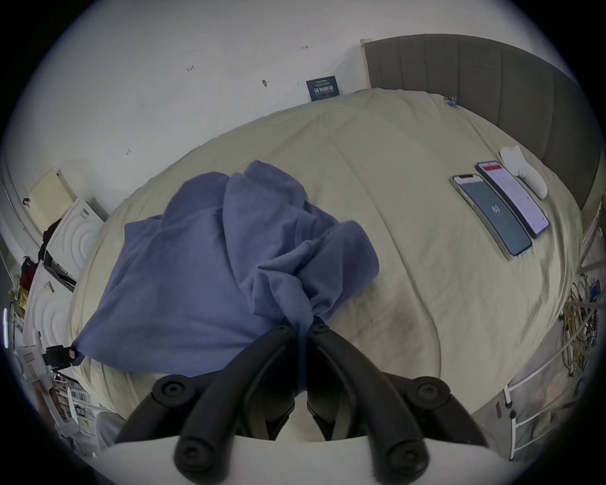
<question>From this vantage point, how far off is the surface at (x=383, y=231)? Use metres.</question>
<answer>About 0.172 m</answer>
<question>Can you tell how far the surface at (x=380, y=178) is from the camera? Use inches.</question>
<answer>About 8.7 in</answer>
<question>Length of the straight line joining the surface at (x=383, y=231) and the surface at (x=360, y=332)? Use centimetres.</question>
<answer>About 10.2 cm</answer>
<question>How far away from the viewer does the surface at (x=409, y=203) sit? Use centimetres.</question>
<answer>About 18.6 cm</answer>
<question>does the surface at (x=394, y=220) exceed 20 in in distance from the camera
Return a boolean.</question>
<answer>False</answer>
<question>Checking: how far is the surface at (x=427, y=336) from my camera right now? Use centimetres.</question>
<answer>About 10.5 cm</answer>
